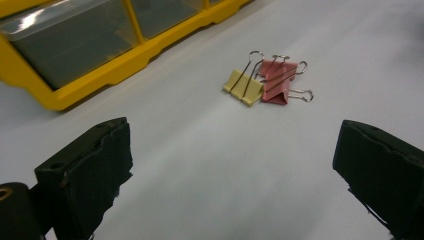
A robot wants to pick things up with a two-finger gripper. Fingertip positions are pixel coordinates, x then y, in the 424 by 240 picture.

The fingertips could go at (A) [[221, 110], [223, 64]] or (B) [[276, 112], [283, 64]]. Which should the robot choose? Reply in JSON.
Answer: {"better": "B", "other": "slips"}

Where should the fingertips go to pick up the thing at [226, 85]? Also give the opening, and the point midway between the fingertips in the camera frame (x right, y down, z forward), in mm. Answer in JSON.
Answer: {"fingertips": [[258, 61], [264, 111]], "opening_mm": 83, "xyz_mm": [59, -43, 258]}

